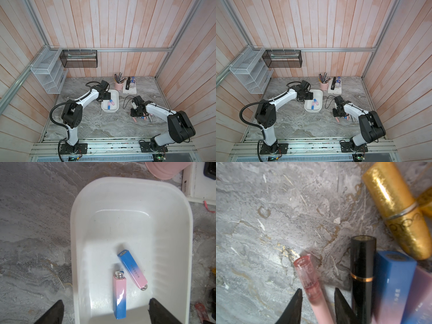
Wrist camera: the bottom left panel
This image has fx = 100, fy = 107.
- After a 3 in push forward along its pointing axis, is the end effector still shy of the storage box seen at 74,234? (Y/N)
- N
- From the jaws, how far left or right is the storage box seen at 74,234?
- Left 3.5 cm
